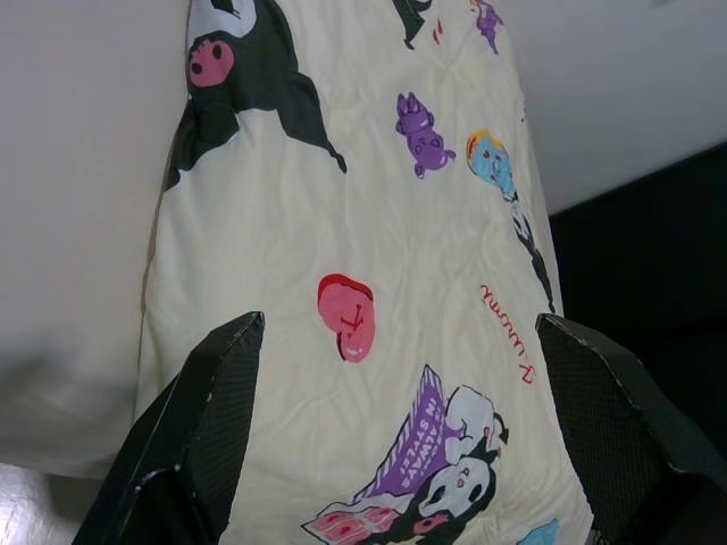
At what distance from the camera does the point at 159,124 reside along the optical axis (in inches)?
12.81

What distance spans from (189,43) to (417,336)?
32.6 centimetres

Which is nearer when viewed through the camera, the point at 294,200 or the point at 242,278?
the point at 242,278

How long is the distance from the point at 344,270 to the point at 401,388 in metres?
0.118

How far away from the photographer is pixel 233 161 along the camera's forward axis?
0.329m

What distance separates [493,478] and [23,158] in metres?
0.516

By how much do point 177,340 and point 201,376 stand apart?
22.1 centimetres

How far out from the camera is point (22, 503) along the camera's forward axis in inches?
21.03

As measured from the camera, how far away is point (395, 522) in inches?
16.22

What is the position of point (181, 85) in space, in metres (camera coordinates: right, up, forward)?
(-0.145, 0.137, 0.348)

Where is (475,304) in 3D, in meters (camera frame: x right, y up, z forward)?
(0.132, -0.053, 0.541)

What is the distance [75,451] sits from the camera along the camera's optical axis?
32.4 cm

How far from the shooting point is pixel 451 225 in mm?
562

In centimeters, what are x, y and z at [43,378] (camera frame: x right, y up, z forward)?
(-18.9, -6.9, 25.7)

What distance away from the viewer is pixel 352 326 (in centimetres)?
37.6

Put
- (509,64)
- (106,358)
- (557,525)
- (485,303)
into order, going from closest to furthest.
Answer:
1. (106,358)
2. (485,303)
3. (557,525)
4. (509,64)

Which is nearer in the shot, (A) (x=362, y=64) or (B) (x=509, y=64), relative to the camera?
(A) (x=362, y=64)

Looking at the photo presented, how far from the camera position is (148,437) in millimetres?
68

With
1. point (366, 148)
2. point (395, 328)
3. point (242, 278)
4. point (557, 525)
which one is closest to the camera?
point (242, 278)

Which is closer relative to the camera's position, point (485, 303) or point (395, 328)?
point (395, 328)

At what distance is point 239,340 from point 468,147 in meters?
0.626

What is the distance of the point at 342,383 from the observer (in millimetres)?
354

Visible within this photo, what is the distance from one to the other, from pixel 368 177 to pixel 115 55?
0.780 ft
